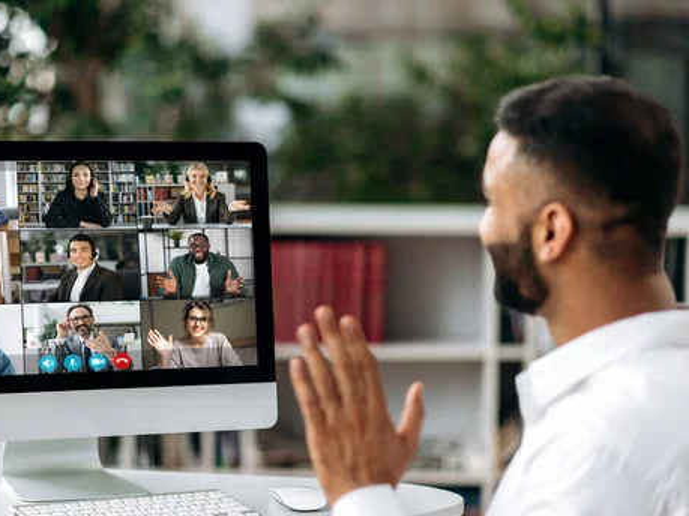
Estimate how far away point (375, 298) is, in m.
3.643
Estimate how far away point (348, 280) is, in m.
3.637
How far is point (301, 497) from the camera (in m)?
2.280
